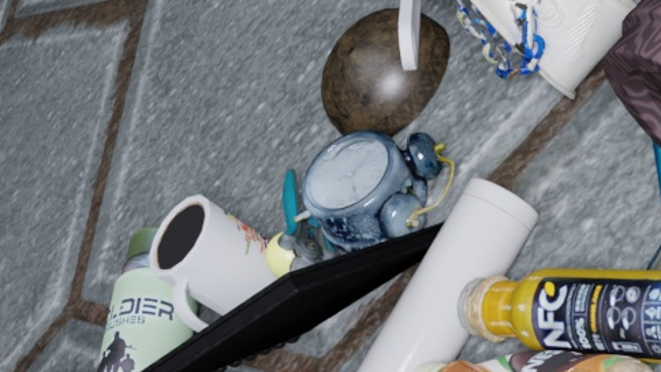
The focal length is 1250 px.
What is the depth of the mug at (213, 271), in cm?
102.3
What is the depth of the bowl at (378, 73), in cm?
102.9
